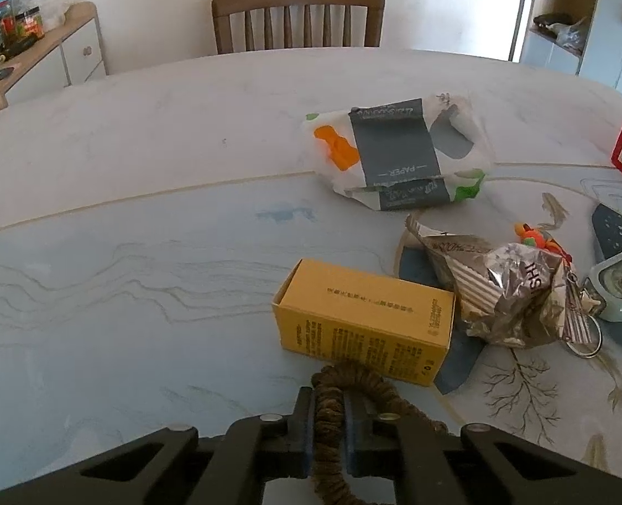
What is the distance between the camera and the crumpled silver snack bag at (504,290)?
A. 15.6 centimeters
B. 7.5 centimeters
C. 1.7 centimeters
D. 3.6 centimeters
A
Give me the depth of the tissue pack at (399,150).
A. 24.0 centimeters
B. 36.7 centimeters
A
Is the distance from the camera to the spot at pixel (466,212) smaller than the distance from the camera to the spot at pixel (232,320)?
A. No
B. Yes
A
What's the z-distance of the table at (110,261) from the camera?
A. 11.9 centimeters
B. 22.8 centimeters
B
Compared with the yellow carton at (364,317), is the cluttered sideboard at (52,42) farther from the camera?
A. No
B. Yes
B
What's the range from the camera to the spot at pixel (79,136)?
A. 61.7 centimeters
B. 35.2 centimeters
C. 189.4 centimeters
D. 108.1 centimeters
B
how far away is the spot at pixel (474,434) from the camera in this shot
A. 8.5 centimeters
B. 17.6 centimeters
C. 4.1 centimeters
A
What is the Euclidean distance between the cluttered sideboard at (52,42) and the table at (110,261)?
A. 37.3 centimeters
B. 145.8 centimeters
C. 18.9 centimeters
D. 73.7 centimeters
D
